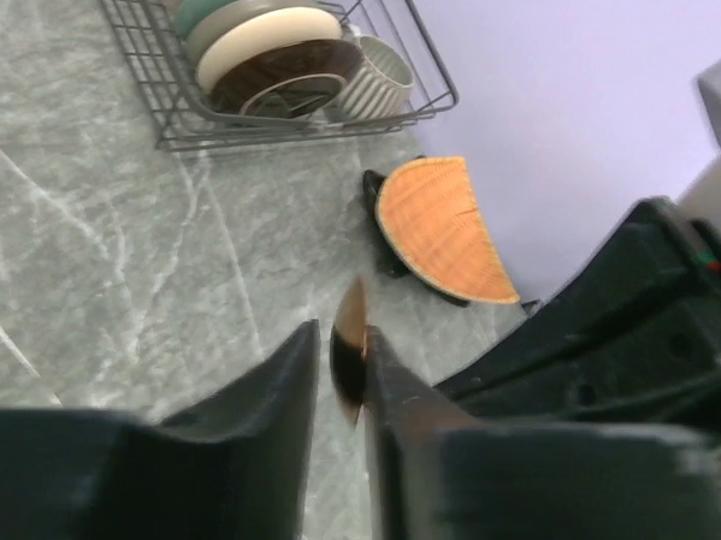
> How far away from the viewer does point (502, 273) sit?
~25.2 in
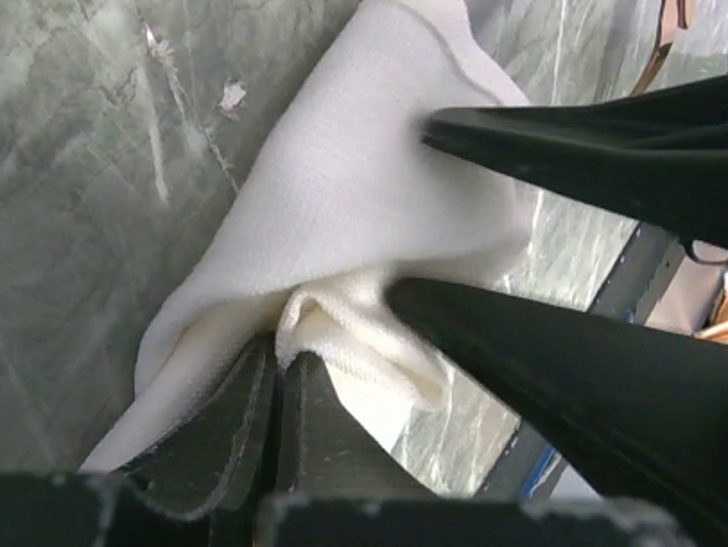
> How far away from the viewer does point (452, 540) sit?
~1.3 in
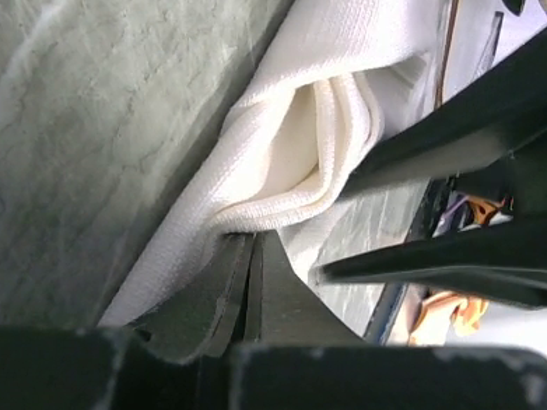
> How far away from the viewer does point (185, 185) sit?
~5.2 in
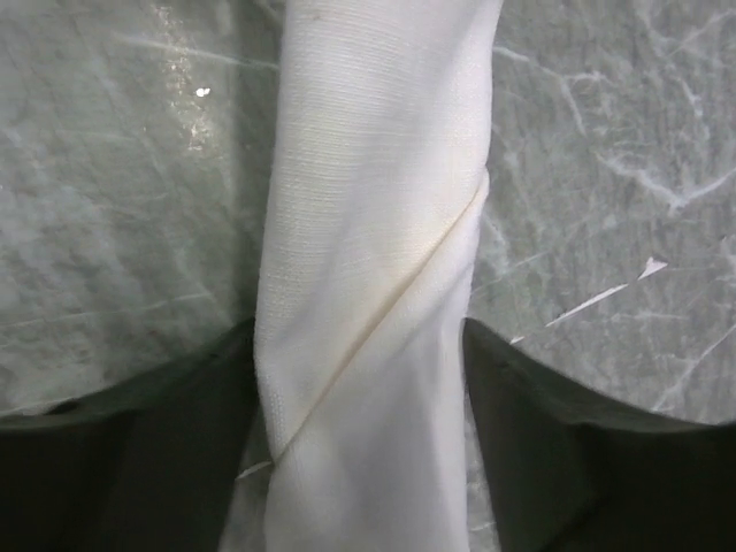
> How far away from the viewer does point (480, 69) sit?
~5.8 in
